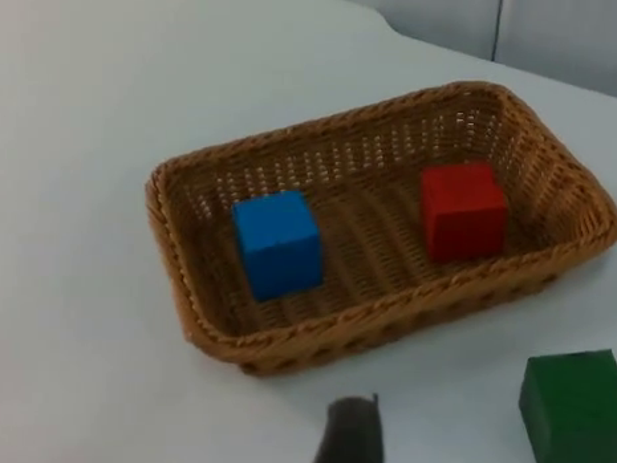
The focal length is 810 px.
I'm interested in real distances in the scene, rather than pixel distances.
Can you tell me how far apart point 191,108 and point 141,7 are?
0.638ft

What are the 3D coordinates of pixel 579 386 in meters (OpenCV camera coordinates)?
(0.150, 0.086, 0.451)

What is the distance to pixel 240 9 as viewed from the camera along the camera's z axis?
85.0 cm

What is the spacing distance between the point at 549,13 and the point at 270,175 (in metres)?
0.312

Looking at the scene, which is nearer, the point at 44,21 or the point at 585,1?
the point at 585,1

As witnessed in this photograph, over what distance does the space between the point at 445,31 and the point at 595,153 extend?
8.62 inches

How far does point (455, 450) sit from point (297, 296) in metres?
0.149

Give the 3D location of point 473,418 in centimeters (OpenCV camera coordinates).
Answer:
(10.1, 11.5, 49.8)

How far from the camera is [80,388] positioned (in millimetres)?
532

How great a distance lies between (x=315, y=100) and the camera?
73.5 centimetres

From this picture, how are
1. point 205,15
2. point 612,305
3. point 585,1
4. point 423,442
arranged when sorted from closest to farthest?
point 423,442 → point 612,305 → point 585,1 → point 205,15

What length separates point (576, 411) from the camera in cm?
44.1

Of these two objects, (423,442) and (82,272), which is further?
(82,272)

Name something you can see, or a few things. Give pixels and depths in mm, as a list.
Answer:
- green cube (579, 409): 442 mm
- basket (175, 279): 503 mm

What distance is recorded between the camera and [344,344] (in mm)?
515

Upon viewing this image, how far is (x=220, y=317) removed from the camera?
1.759ft

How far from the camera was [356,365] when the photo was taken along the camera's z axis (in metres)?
0.531

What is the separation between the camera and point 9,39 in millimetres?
834
